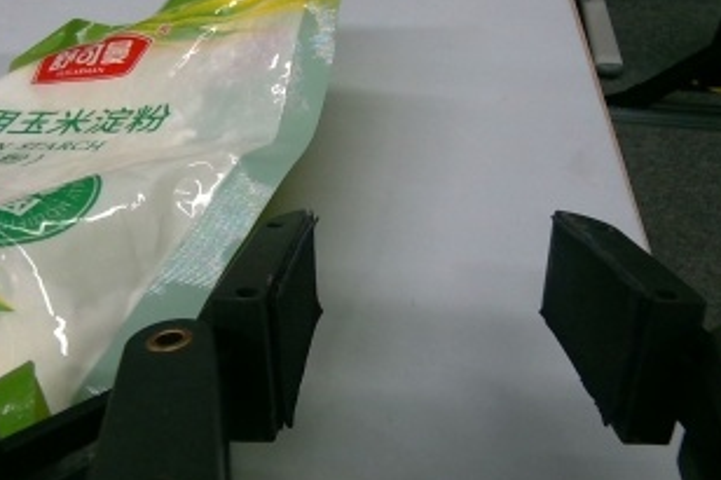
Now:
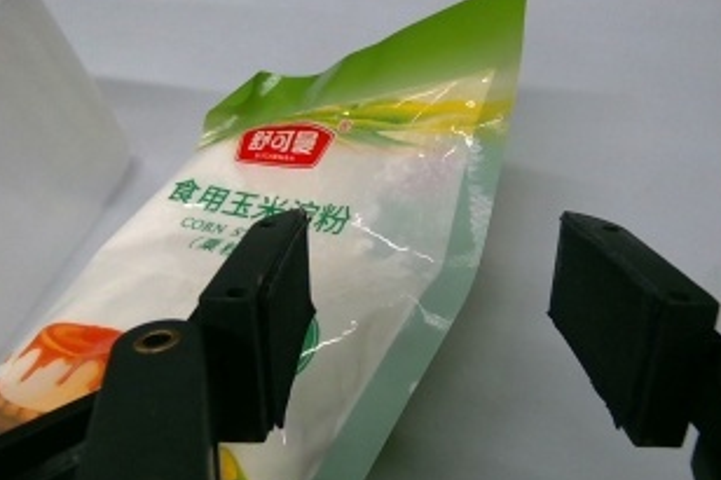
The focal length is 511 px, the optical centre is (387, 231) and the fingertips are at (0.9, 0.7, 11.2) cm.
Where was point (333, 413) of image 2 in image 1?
[125, 284]
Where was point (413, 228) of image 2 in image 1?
[241, 107]
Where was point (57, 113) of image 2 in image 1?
out of view
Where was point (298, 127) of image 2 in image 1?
[109, 40]
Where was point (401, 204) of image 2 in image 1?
[227, 88]
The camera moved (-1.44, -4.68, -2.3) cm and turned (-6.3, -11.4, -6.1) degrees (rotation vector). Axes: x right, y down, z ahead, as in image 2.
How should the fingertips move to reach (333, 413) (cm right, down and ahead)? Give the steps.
In image 1: (125, 284)
Lens distortion: small
Without the rotation = (125, 284) rotated by (6.3, 11.4, 6.1) degrees = (242, 205)
Parallax in y = 205 - 413 = -208 px
Pixels from centre = 205 - 231 = -26 px
Depth = (focal length * move down - pixels from centre * move ahead) / parallax = (511 * (-4.68) - (-26) * (-2.3)) / (-208) = (-2391.48 - 59.8) / (-208) = -2451.28 / (-208) = 11.8 cm
Right of the camera = (x - centre x) * depth / focal length = (333 - 387) * 11.8 / 511 = -1.2 cm
Down from the camera = (y - centre y) * depth / focal length = (413 - 231) * 11.8 / 511 = 4.2 cm
From the fingertips = (right, down, depth) - fingertips = (-1.2, 4.2, 11.8) - (0.9, 0.7, 11.2) = (-2.1, 3.5, 0.6) cm
Between the fingers? no
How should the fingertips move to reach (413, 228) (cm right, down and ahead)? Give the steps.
In image 1: (241, 107)
Lens distortion: small
Without the rotation = (241, 107) rotated by (6.3, 11.4, 6.1) degrees = (360, 41)
Parallax in y = 41 - 228 = -187 px
Pixels from centre = 41 - 231 = -190 px
Depth = (focal length * move down - pixels from centre * move ahead) / parallax = (511 * (-4.68) - (-190) * (-2.3)) / (-187) = (-2391.48 - 437) / (-187) = -2828.48 / (-187) = 15.1 cm
Right of the camera = (x - centre x) * depth / focal length = (413 - 387) * 15.1 / 511 = 0.8 cm
Down from the camera = (y - centre y) * depth / focal length = (228 - 231) * 15.1 / 511 = -0.1 cm
From the fingertips = (right, down, depth) - fingertips = (0.8, -0.1, 15.1) - (0.9, 0.7, 11.2) = (-0.1, -0.8, 3.9) cm
Between the fingers? no
